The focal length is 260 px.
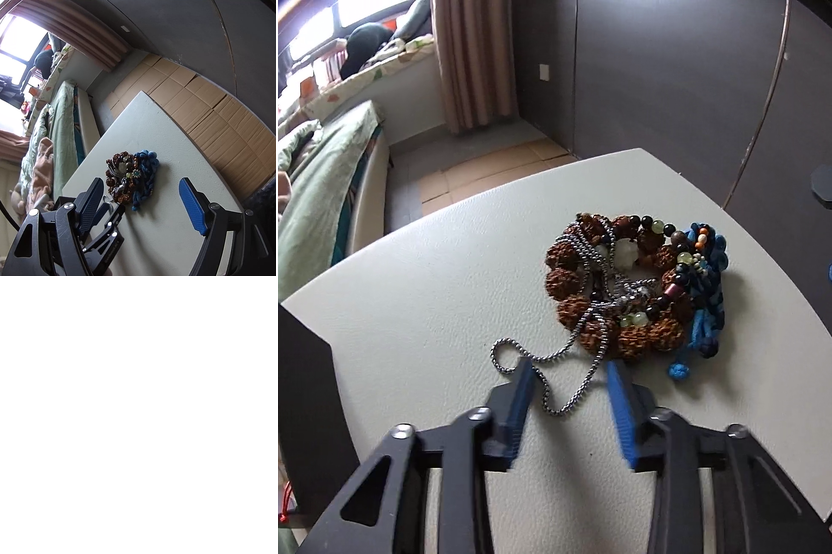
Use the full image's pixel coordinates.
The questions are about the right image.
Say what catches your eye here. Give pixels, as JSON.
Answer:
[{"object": "silver ball-chain necklace", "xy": [567, 365]}]

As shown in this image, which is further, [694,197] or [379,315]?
[694,197]

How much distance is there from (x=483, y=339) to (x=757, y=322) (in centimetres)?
16.7

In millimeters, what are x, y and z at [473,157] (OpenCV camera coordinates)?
(-396, -586, 1146)

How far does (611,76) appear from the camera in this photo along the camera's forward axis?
2.091ft

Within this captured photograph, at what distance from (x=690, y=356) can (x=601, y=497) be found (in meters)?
0.085

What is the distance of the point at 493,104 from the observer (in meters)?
1.267

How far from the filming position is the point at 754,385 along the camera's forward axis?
0.106 m

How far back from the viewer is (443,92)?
103.3 centimetres

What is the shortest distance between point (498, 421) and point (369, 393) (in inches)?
4.11

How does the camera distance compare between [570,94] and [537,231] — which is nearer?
[537,231]

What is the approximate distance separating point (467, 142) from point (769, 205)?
4.622 feet

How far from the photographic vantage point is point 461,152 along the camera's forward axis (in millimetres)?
1196

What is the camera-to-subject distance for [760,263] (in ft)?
0.503

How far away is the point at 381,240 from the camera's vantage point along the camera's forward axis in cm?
18.6

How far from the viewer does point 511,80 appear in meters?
1.225

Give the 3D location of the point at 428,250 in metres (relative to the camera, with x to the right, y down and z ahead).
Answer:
(-0.092, -0.021, 0.175)

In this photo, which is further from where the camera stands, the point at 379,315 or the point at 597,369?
the point at 379,315
